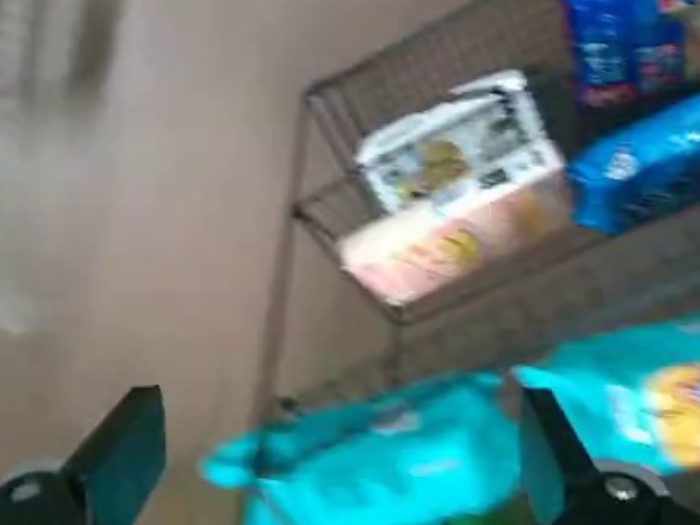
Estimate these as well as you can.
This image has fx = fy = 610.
Input: How far is the teal bag at pixel (379, 468) in front of your fingers, counting only the gripper's forward direction? (in cm) Round it.
Output: 6
Input: Alignment to the teal bag at pixel (379, 468), two components please: lateral and vertical. (in cm) Round it.
Output: right by 1, then down by 6
